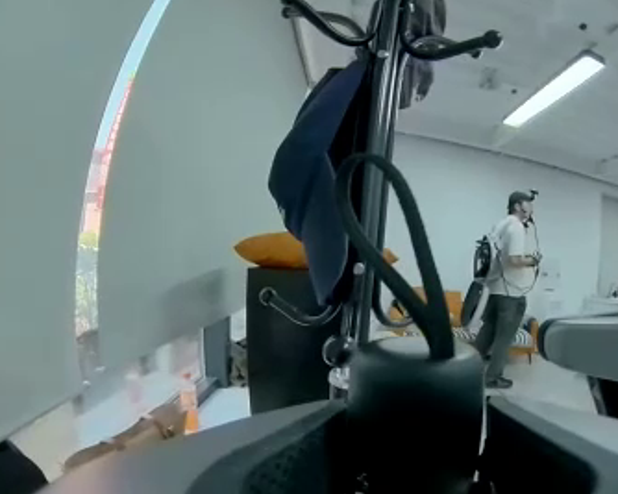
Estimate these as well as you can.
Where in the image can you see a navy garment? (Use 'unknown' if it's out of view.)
column 315, row 172
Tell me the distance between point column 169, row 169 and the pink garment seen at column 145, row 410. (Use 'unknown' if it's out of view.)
unknown
